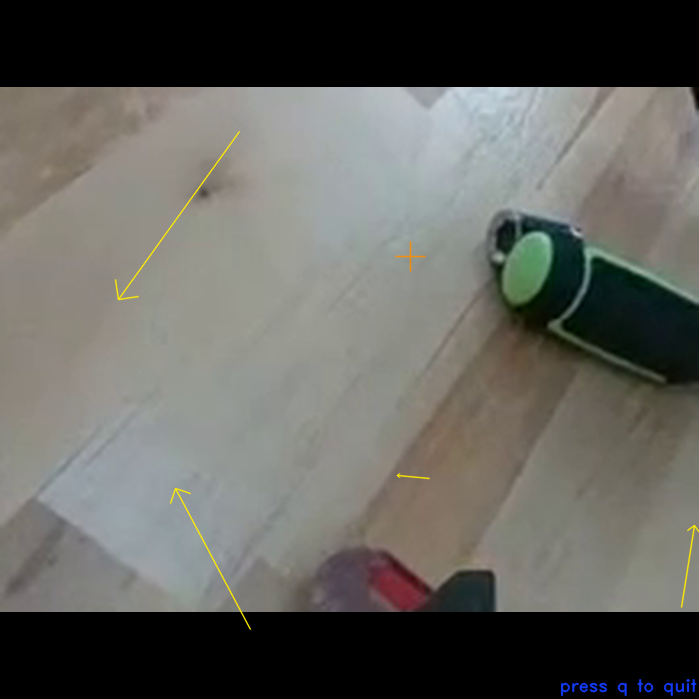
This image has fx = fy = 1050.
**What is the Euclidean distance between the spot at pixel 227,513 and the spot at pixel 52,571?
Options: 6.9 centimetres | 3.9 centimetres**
3.9 centimetres

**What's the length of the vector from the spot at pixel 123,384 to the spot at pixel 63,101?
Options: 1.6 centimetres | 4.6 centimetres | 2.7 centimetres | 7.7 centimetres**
7.7 centimetres

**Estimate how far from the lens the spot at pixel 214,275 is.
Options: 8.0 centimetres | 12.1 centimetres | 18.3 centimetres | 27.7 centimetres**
27.7 centimetres

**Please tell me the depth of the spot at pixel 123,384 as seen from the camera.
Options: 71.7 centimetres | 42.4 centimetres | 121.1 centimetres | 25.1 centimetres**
25.1 centimetres

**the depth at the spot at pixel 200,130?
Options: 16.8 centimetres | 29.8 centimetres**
29.8 centimetres

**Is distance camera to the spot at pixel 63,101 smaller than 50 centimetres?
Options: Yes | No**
Yes

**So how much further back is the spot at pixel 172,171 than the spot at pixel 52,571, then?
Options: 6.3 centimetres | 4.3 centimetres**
6.3 centimetres

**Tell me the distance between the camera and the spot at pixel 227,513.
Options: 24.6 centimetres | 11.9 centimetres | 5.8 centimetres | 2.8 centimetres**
24.6 centimetres

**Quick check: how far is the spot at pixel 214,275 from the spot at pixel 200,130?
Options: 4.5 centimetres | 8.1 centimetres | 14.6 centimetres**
4.5 centimetres

